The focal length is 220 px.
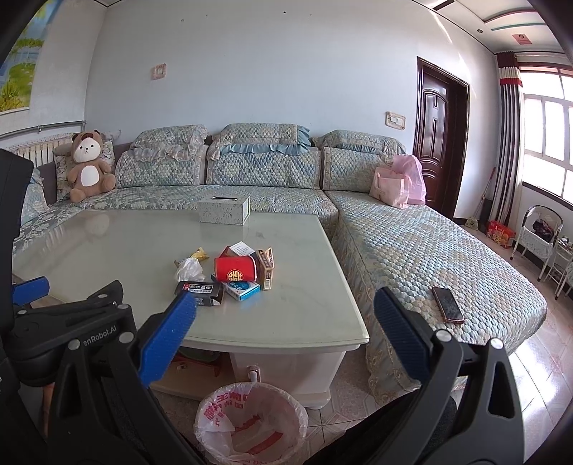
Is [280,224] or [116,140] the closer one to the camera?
[280,224]

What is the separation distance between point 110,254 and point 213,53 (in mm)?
2118

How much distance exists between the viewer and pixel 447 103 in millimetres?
2034

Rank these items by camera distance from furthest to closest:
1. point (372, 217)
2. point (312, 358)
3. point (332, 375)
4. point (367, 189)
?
point (367, 189) → point (372, 217) → point (332, 375) → point (312, 358)

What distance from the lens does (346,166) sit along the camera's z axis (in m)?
1.684

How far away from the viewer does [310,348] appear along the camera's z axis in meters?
0.368

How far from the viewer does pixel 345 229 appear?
1131mm

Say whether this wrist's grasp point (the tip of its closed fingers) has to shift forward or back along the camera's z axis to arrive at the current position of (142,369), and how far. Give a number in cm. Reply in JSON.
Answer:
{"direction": "back", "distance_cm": 7.3}

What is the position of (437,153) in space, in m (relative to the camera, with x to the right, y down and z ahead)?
(2.009, -1.015, 2.320)

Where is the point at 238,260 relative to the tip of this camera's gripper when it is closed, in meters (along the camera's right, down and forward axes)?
(-0.110, 0.034, 0.353)

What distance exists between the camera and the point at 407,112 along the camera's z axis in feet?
6.296

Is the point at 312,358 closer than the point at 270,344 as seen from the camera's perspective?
No

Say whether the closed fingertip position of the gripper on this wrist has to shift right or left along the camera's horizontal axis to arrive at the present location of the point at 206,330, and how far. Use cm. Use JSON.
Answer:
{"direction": "left", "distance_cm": 15.5}

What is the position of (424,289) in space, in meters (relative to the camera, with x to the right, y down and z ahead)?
(0.438, 0.193, 0.589)

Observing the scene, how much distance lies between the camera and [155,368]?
0.212ft

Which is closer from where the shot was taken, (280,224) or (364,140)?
(280,224)

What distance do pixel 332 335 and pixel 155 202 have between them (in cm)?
128.9

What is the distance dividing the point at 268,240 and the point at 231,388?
0.475m

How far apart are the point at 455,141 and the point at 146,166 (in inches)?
144.02

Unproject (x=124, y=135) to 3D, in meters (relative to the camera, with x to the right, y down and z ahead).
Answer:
(-1.802, -1.039, 1.781)

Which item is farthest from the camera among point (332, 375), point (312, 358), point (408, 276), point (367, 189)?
point (367, 189)

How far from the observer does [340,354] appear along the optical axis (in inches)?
18.03

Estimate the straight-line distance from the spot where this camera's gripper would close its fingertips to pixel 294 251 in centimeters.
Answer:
55.3

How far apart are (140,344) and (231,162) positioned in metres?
1.735

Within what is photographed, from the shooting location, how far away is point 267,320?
1.359ft

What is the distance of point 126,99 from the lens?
1.638 metres

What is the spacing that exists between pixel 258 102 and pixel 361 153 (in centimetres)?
104.8
